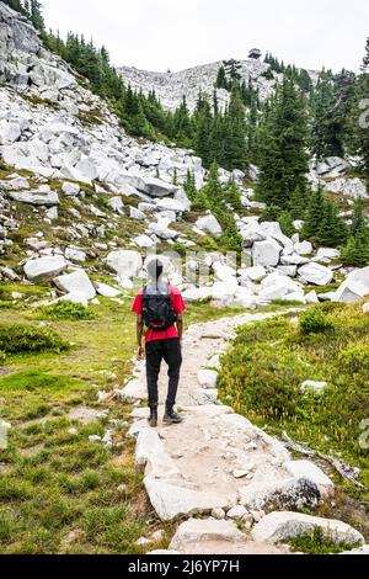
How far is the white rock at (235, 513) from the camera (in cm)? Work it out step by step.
Edge pixels: (226, 514), (247, 513)
Actual size ~ 23.7 cm
Size in the image = sqrt((247 - 226)**2 + (514 - 513)**2) = 21 px
Focal length ~ 400 px
Distance = focal length * actual size / size in the image = 400 * 23.7 / 21 = 451.4 cm
